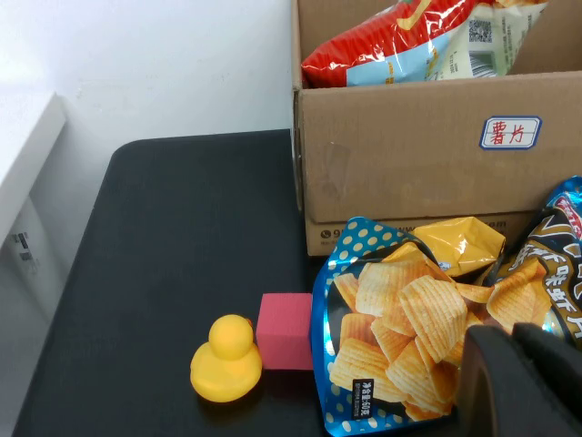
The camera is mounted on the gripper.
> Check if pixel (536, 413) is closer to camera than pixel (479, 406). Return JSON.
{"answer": true}
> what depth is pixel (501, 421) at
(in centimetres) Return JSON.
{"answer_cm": 7.6}
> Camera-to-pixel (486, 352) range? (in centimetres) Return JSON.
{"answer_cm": 9.7}
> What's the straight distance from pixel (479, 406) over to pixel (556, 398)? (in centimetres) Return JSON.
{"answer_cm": 1.8}
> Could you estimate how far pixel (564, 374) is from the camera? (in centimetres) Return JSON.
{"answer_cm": 9.1}
